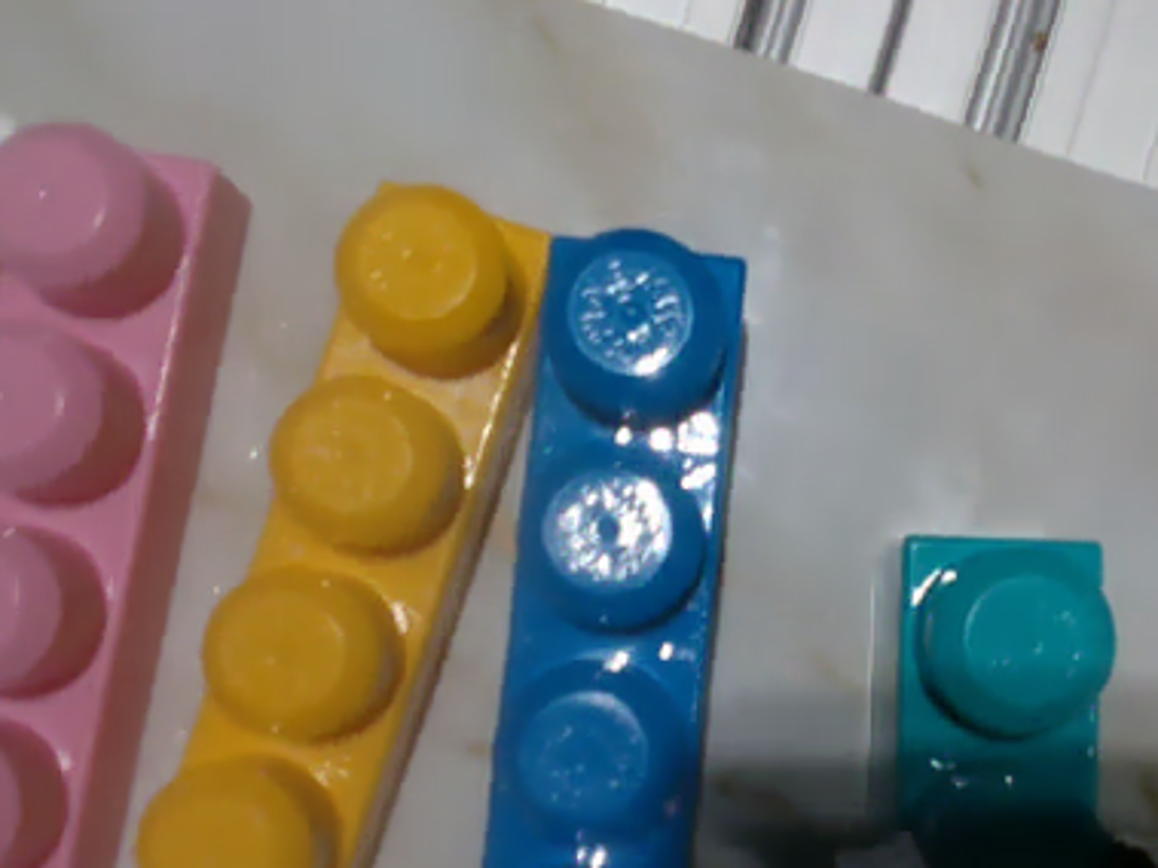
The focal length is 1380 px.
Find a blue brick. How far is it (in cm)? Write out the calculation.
Pixel: (603, 716)
Opposite edges: (513, 626), (710, 647)
Size in the image = sqrt((710 - 513)**2 + (647 - 626)**2) = 198 px
True size ~ 3.0 cm
Depth = focal length * true size / size in the image = 1380 * 3.0 / 198 = 20.9 cm
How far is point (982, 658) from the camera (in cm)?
18.9
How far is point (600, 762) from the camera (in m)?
0.193
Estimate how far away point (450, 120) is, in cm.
25.3
